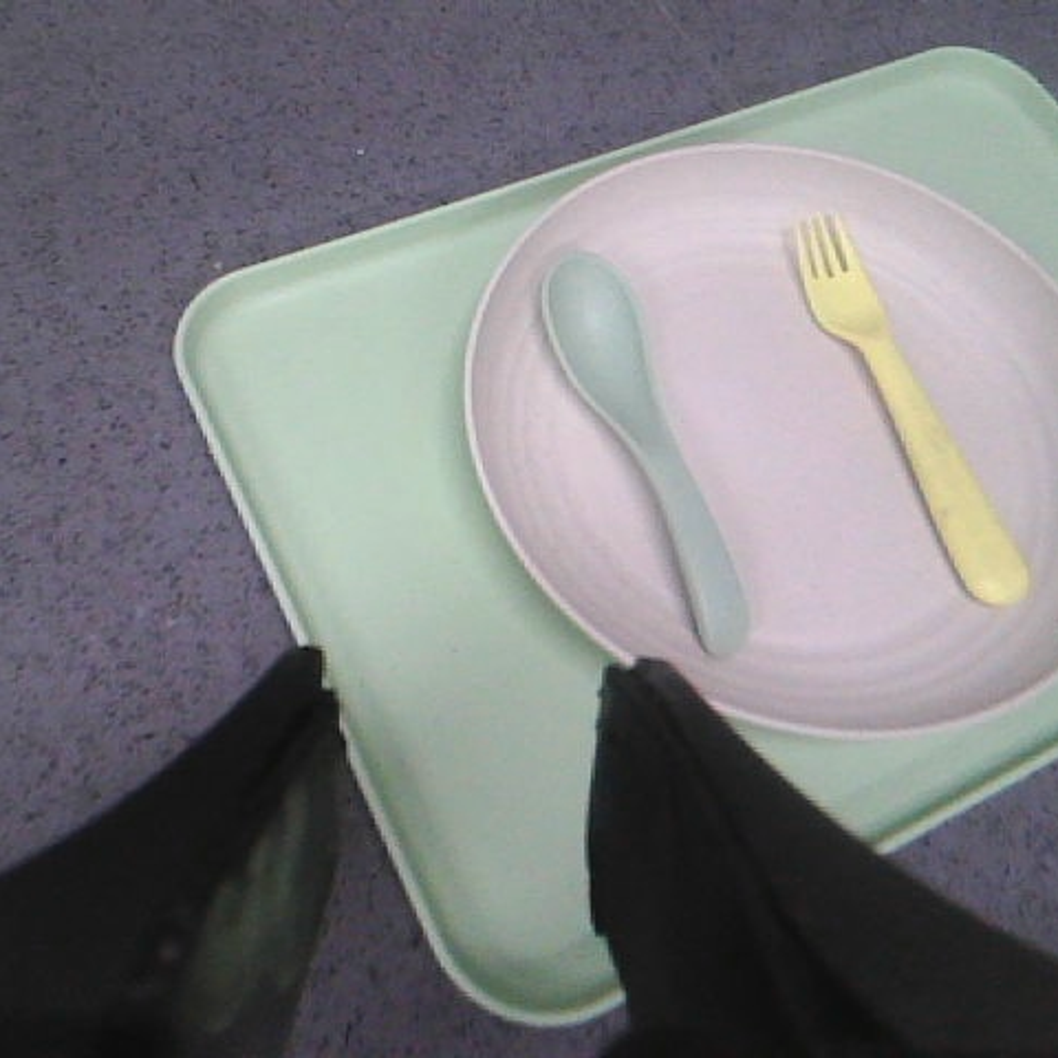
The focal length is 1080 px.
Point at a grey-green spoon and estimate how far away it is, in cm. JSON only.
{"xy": [644, 439], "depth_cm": 36.6}
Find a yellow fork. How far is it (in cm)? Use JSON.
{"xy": [909, 408], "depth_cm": 38.1}
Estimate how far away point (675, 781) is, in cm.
9.5
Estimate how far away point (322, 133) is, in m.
0.43
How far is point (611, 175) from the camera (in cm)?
39.3
